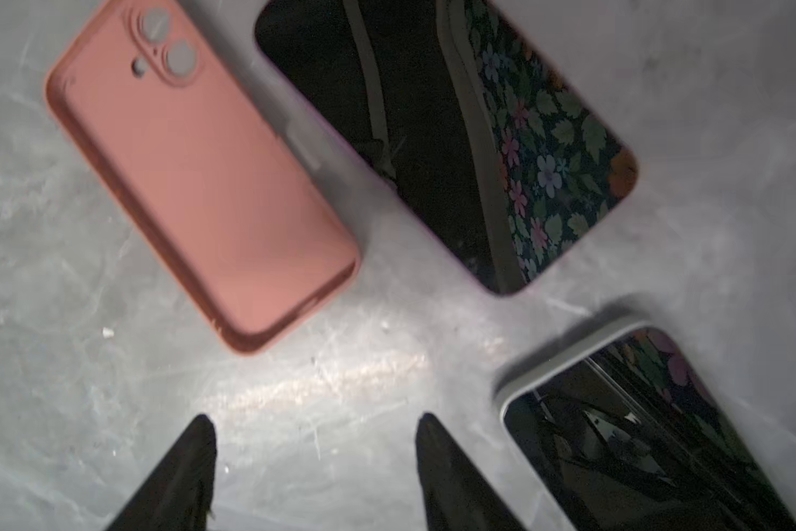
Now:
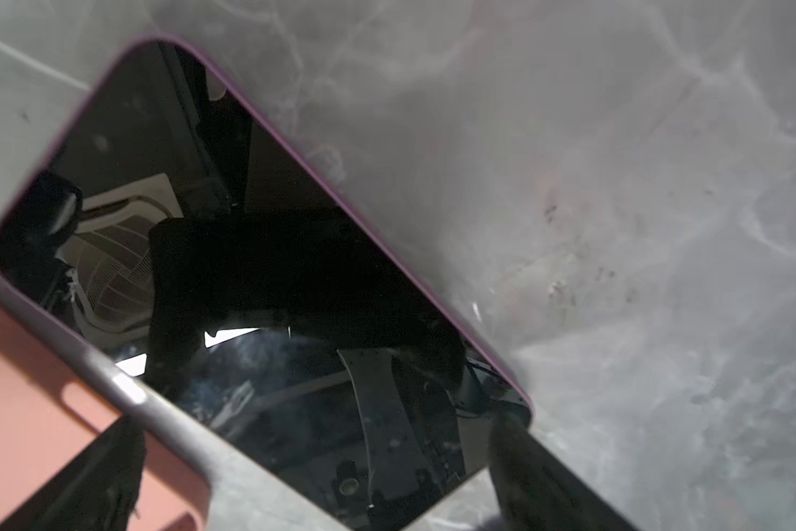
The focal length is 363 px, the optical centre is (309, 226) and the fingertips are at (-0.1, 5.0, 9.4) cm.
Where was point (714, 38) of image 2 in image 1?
out of view
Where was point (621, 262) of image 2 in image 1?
[704, 40]
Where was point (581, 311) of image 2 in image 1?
[675, 85]
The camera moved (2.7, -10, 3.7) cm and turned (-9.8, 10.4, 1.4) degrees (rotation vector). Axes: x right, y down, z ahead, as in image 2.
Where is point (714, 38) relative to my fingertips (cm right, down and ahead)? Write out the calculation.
Same point in image 1: out of view, so can't triangulate
Depth ≈ 8.9 cm
Right of the camera ≈ 10.0 cm
Down from the camera ≈ -4.4 cm
Offset = (right, down, depth) - fingertips = (10.0, -4.4, 8.9) - (-0.1, 5.0, 9.4) = (10.1, -9.4, -0.5) cm
Would the fingertips close on that exact spot? no
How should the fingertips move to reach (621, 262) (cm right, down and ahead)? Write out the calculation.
Same point in image 1: (704, 40)
Lens distortion: small
Without the rotation = (704, 40) rotated by (9.8, -10.4, -1.4) degrees = (608, -16)
Shift in y = -16 - 262 = -278 px
Pixels from centre = -16 - 226 = -242 px
Depth = (focal length * move down - pixels from centre * move ahead) / shift = (363 * (-10) - (-242) * 3.7) / (-278) = (-3630 - (-895.4)) / (-278) = -2734.6 / (-278) = 9.8 cm
Right of the camera = (x - centre x) * depth / focal length = (621 - 309) * 9.8 / 363 = 8.4 cm
Down from the camera = (y - centre y) * depth / focal length = (262 - 226) * 9.8 / 363 = 1.0 cm
Offset = (right, down, depth) - fingertips = (8.4, 1.0, 9.8) - (-0.1, 5.0, 9.4) = (8.5, -4.0, 0.4) cm
Would the fingertips close on that exact spot? no
